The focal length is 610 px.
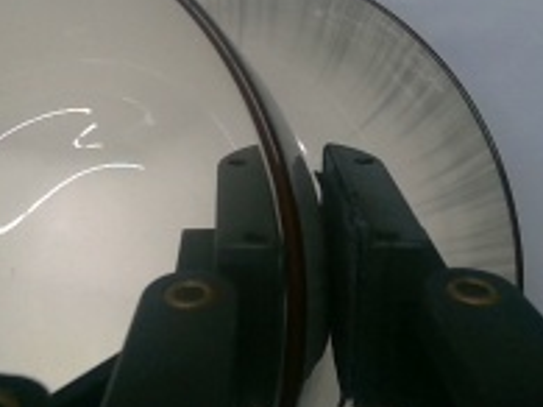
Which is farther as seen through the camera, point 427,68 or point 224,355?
point 427,68

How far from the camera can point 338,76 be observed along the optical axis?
17.3 centimetres

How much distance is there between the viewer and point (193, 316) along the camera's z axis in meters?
0.06

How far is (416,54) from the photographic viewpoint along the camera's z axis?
16.0cm

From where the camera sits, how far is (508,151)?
18.4 cm

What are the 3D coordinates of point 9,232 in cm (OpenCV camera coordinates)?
(-6.6, 0.7, 14.9)

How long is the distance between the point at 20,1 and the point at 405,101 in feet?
0.33

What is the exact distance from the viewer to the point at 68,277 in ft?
0.48

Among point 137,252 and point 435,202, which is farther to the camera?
point 435,202

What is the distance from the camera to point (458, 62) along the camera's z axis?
0.19 metres

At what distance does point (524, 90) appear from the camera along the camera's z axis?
0.609ft

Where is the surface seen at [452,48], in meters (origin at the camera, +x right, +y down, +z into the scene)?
(0.057, -0.049, 0.191)

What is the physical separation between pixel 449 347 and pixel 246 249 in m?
0.03

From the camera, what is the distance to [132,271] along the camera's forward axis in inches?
5.63

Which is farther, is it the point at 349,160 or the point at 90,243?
the point at 90,243

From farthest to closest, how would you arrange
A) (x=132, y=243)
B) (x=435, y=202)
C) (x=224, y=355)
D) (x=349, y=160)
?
(x=435, y=202)
(x=132, y=243)
(x=349, y=160)
(x=224, y=355)

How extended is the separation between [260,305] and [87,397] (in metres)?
0.02

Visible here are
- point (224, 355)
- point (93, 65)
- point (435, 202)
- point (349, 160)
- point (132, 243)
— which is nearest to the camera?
point (224, 355)

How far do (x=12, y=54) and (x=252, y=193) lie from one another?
0.227 feet

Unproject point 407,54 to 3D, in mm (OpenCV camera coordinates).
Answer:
(36, -40, 161)

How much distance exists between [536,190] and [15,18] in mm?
147

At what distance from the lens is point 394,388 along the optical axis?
0.250 ft

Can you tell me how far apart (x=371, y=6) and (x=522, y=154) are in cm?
6.4
